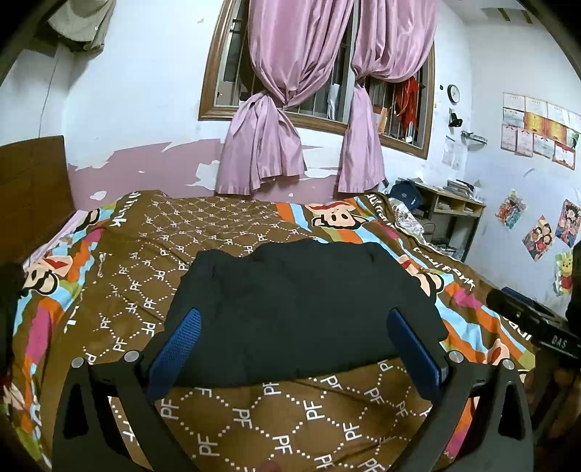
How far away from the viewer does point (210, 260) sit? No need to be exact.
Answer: Its depth is about 41 centimeters.
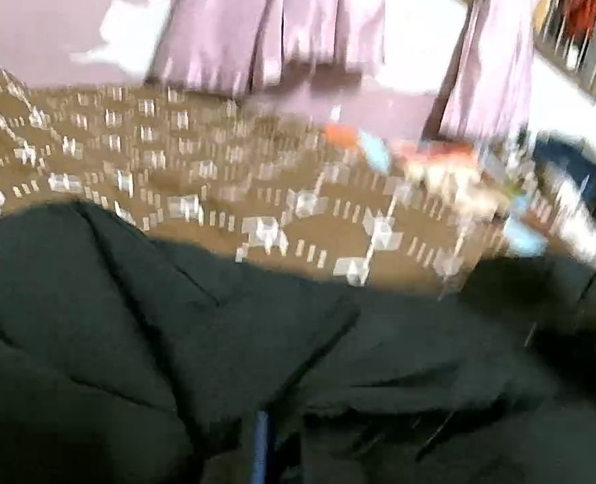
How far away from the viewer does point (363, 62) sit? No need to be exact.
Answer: Its depth is about 87 centimeters.
